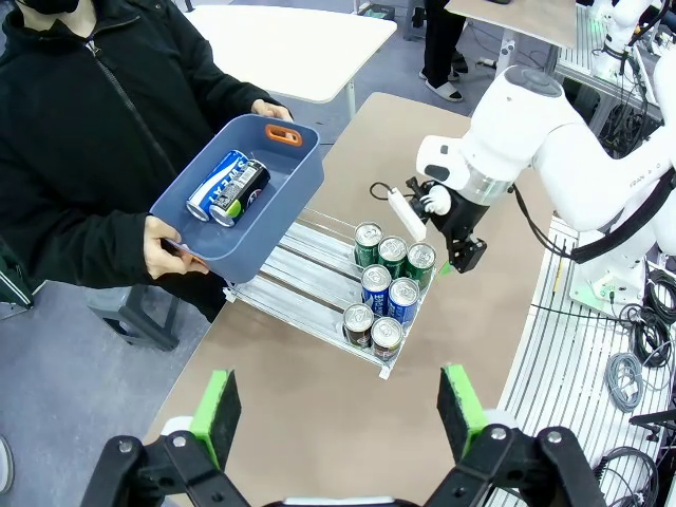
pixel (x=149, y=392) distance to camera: 1.57 m
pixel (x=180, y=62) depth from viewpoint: 0.65 m
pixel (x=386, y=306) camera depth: 0.70 m
